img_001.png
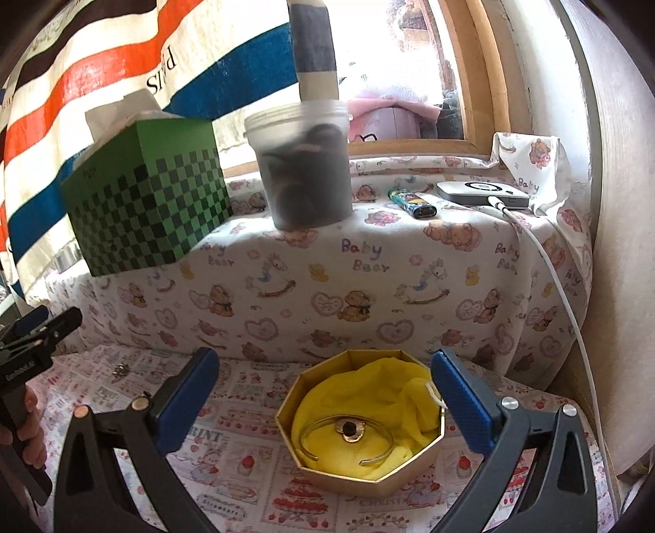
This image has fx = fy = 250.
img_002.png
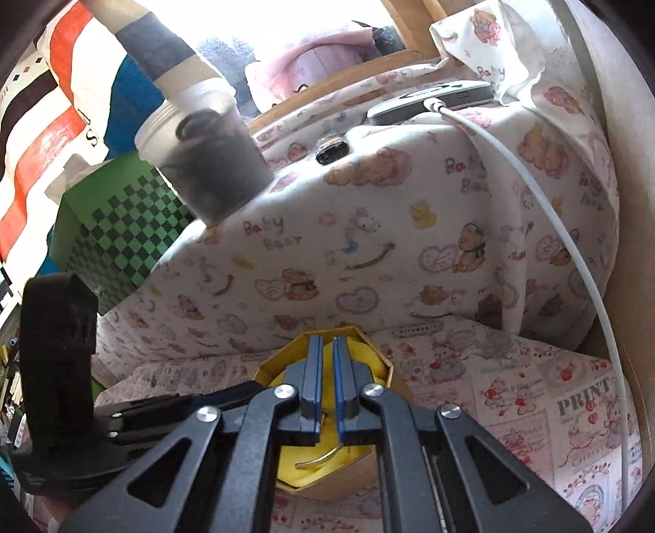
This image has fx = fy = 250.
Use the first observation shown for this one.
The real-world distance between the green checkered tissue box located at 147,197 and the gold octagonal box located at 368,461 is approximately twenty-five centimetres.
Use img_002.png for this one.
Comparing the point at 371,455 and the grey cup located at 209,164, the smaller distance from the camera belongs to the point at 371,455.
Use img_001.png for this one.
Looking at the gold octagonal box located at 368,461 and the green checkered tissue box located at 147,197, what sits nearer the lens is the gold octagonal box.
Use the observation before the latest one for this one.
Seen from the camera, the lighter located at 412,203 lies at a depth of twenty centimetres.
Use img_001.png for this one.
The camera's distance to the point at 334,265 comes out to twenty centimetres.
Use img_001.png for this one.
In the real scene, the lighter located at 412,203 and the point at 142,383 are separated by thirty-seven centimetres, point to point.
